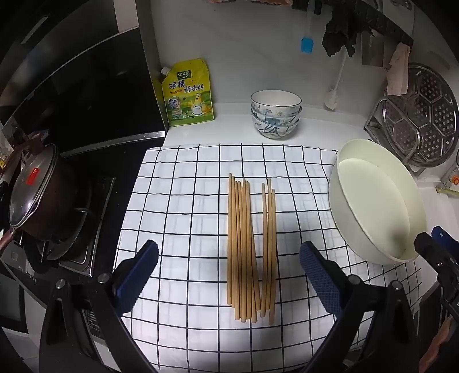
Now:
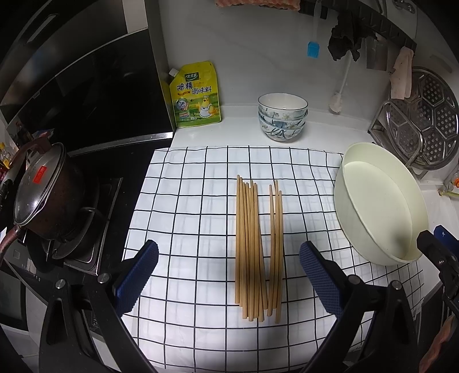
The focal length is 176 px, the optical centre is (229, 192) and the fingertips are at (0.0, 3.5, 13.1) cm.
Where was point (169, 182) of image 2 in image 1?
[161, 181]
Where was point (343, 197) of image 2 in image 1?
[338, 195]
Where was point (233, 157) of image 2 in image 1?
[225, 156]
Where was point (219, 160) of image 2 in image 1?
[211, 158]
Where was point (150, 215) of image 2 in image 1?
[141, 214]
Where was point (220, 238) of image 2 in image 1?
[212, 238]
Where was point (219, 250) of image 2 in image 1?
[211, 249]
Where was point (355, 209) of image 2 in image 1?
[350, 207]
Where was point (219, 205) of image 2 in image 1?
[211, 204]
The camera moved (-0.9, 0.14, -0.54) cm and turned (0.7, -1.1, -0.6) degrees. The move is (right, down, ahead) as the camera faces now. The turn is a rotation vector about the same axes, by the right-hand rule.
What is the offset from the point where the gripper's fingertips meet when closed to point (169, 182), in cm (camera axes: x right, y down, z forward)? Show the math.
In image 1: (161, 181)
Lens distortion: small
Without the rotation = (161, 181) rotated by (-0.7, 1.1, 0.6) degrees = (165, 183)
Parallax in x = 165 - 169 = -4 px, too small to triangulate
Depth ≈ 34.3 cm
Right of the camera ≈ -12.2 cm
Down from the camera ≈ -2.1 cm
From the fingertips = (right, down, depth) - fingertips = (-12.2, -2.1, 34.3) - (0.0, 3.5, 13.1) = (-12.2, -5.6, 21.2) cm
Between the fingers? no
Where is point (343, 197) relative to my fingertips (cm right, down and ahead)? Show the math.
In image 1: (338, 195)
Lens distortion: too large to triangulate
Depth ≈ 25.6 cm
Right of the camera ≈ 19.7 cm
Down from the camera ≈ 0.8 cm
From the fingertips = (right, down, depth) - fingertips = (19.7, 0.8, 25.6) - (0.0, 3.5, 13.1) = (19.7, -2.7, 12.5) cm
Between the fingers? no
